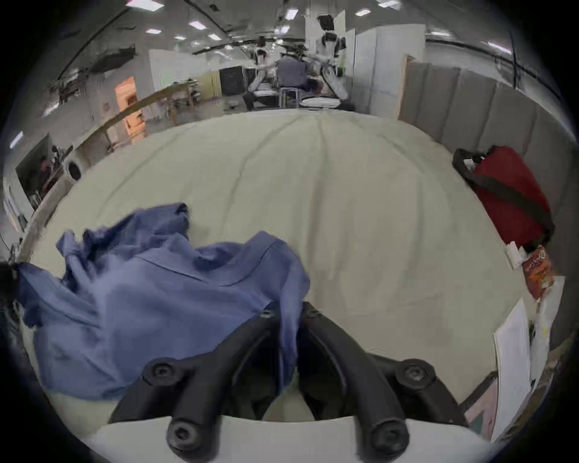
The depth gap between the spot at pixel (274, 212) and the farther spot at pixel (419, 158) is 11.4 cm.
The range from the camera to the spot at pixel (191, 319) is 15.0 cm.
The nearer to the camera, of the spot at pixel (165, 332) and the spot at pixel (373, 351), is the spot at pixel (373, 351).
From the viewpoint of this photo, the spot at pixel (414, 284) is 12.9 cm away.
The distance from the spot at pixel (419, 158) to the spot at pixel (344, 236) is 33.7 cm.
The camera sees the spot at pixel (344, 236) at a depth of 16.7 cm.
Measured point to point, the spot at pixel (274, 212) and the spot at pixel (191, 319) are 15.4 cm apart.
